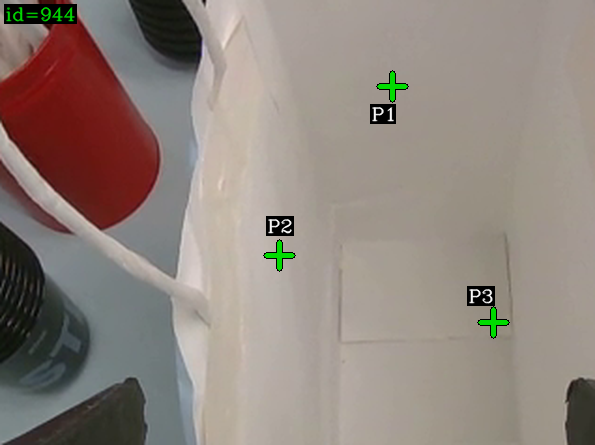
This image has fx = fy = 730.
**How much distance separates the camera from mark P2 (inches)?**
12.6in, roughly.

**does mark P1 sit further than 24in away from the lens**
no

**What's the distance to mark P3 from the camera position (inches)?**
Depth: 17.7in.

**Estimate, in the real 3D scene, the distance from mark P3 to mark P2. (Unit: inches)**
That's roughly 7.5in.

